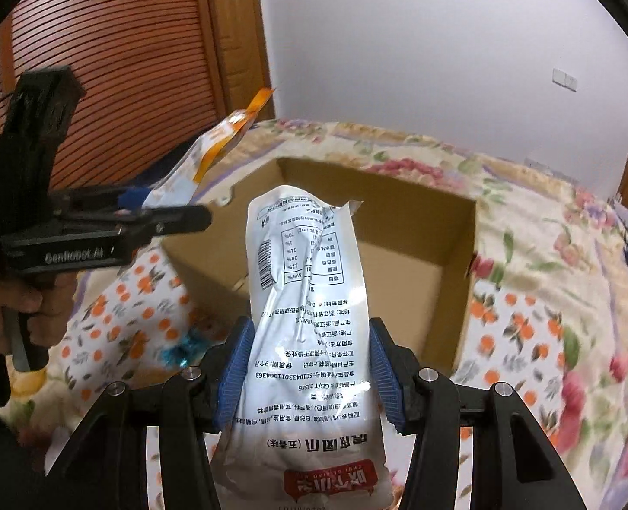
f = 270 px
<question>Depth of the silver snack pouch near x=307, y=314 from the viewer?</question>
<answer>about 10.7 centimeters</answer>
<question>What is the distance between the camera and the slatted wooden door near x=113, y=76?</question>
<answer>about 45.6 centimeters</answer>
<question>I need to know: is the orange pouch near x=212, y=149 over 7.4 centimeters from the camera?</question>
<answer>yes</answer>
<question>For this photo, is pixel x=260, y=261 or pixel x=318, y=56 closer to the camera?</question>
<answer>pixel x=260, y=261</answer>
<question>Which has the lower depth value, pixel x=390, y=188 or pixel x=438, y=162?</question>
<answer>pixel x=390, y=188</answer>
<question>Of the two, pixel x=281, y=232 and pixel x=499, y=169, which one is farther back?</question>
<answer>pixel x=499, y=169</answer>
